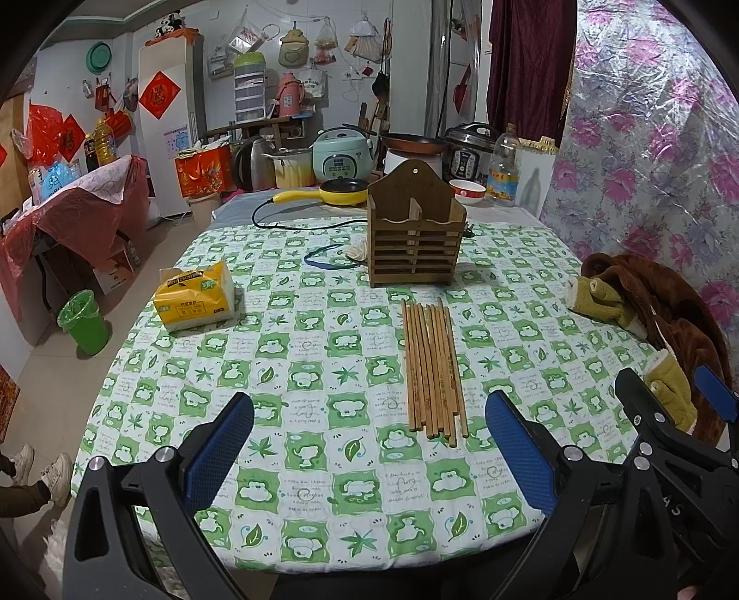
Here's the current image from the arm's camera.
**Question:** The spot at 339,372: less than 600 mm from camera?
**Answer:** yes

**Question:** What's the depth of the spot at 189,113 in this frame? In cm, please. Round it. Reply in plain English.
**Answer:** Looking through the camera, the spot at 189,113 is about 149 cm away.

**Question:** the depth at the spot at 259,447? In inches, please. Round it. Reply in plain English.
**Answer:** Seen from the camera, the spot at 259,447 lies at a depth of 10 in.

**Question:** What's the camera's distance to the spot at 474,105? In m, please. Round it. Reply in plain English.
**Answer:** Relative to the camera, the spot at 474,105 sits at a depth of 1.14 m.

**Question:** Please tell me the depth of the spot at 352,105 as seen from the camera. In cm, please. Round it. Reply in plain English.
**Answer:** The spot at 352,105 sits 194 cm from the camera.

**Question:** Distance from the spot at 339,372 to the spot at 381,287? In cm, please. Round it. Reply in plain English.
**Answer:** The direct distance between the spot at 381,287 and the spot at 339,372 works out to 18 cm.

